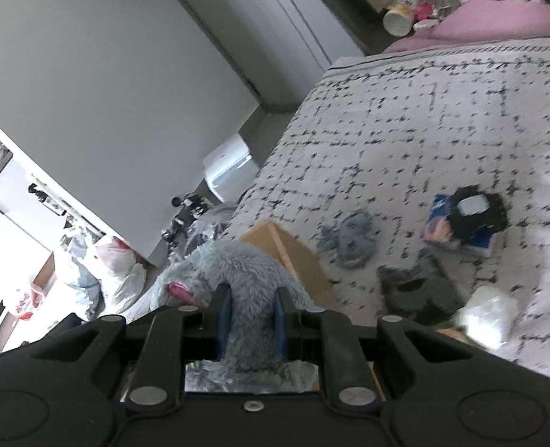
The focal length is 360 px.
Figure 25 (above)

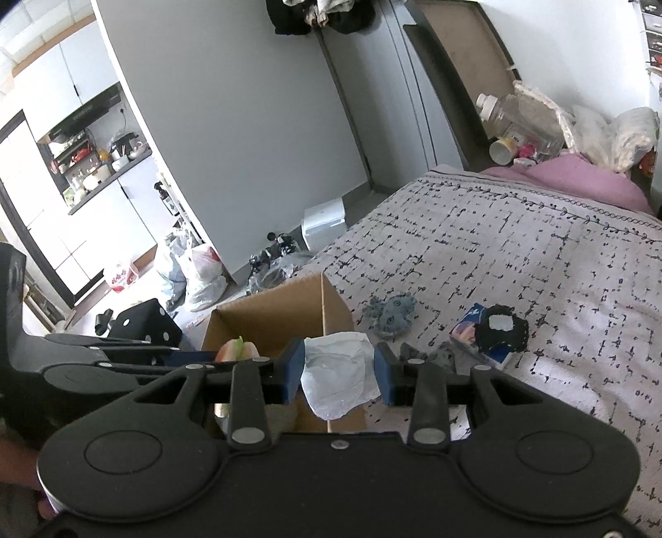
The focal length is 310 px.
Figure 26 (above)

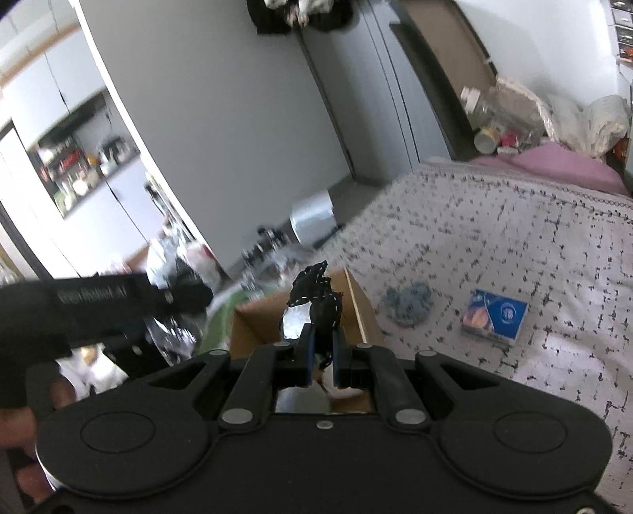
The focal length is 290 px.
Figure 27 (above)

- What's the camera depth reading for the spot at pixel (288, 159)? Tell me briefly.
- Estimated at 1.437 metres.
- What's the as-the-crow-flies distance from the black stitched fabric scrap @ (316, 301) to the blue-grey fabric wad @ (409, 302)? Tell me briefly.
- ~0.241 metres
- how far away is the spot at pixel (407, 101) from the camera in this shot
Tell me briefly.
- Looks like 1.098 metres.
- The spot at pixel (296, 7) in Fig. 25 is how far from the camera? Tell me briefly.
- It's 1.106 metres away.
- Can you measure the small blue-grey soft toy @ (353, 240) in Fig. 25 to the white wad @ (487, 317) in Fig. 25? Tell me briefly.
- Approximately 0.170 metres.
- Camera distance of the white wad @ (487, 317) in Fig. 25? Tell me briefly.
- Close to 0.221 metres.
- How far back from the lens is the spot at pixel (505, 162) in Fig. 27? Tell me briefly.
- Roughly 0.536 metres from the viewpoint.
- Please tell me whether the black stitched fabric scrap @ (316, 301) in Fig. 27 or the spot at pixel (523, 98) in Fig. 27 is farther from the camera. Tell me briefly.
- My answer is the spot at pixel (523, 98) in Fig. 27.
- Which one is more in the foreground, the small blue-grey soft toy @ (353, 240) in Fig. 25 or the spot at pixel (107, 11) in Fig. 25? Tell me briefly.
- The small blue-grey soft toy @ (353, 240) in Fig. 25, I think.
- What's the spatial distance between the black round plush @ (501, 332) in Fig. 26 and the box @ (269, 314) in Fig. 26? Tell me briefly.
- ~0.262 metres
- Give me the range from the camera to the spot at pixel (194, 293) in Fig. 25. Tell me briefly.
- Around 0.146 metres.
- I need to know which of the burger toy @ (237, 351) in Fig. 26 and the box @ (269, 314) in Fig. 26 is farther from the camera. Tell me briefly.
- the box
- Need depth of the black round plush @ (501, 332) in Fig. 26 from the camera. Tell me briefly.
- The camera is 0.262 metres from the black round plush @ (501, 332) in Fig. 26.
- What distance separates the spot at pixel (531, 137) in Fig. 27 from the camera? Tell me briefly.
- Its depth is about 0.534 metres.
